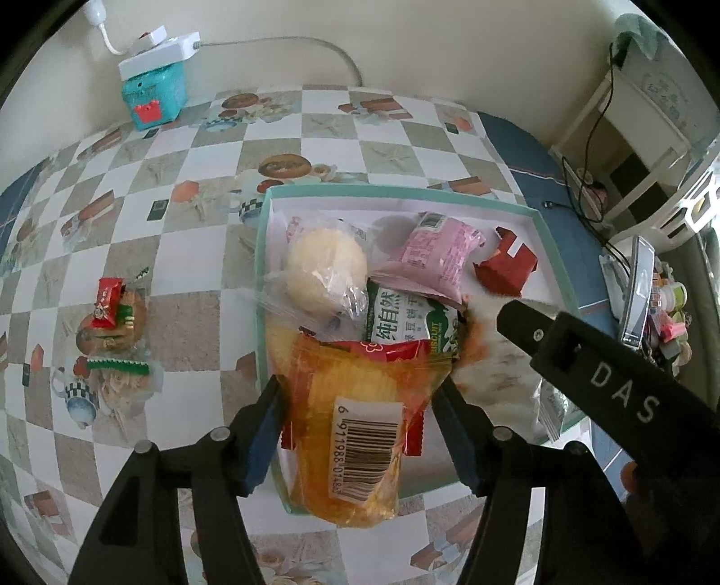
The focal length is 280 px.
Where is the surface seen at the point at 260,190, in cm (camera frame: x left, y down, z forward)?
(9.2, -11.1, 22.9)

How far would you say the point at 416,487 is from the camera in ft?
0.508

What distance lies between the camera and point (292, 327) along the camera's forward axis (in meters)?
0.168

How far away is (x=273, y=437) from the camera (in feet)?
0.284

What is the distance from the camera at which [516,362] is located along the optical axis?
15.3 cm

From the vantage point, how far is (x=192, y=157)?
23.2cm

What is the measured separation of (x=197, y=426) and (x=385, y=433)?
14.4cm

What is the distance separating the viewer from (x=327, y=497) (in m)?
0.096

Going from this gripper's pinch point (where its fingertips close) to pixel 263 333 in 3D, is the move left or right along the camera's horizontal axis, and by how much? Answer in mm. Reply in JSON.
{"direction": "left", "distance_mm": 58}

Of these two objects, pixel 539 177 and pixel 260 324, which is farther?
pixel 539 177

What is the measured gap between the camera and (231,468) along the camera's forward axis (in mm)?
62

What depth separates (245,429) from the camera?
0.076 meters

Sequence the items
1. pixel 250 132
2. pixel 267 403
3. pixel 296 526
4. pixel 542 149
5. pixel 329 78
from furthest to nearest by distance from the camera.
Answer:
pixel 542 149 → pixel 329 78 → pixel 250 132 → pixel 296 526 → pixel 267 403

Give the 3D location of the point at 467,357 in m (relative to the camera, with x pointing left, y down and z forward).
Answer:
(-0.070, 0.031, 0.166)

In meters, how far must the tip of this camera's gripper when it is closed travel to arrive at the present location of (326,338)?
0.049

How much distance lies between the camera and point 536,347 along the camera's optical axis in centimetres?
10.1

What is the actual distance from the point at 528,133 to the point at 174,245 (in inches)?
25.27

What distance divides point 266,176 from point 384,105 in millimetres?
219

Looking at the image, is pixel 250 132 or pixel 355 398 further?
pixel 250 132

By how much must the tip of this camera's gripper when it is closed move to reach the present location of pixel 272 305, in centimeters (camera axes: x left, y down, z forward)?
(5.1, -3.7, 2.8)

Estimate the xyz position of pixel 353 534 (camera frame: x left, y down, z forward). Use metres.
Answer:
(0.004, 0.160, 0.149)

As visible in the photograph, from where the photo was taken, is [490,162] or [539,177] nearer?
[490,162]

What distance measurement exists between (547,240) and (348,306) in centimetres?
24.8

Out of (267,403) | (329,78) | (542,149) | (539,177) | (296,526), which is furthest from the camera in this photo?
(542,149)

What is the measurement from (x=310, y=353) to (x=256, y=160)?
237mm

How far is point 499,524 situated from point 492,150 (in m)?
0.446

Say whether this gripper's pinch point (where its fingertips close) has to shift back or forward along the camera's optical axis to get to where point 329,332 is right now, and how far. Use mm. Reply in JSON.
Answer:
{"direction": "forward", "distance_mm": 42}
